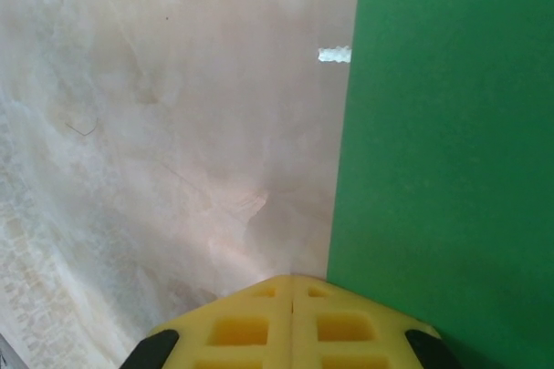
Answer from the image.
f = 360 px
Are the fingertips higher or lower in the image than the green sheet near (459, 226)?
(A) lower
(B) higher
A
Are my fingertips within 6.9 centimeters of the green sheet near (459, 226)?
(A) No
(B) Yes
B
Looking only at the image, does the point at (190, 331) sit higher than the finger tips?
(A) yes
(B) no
B
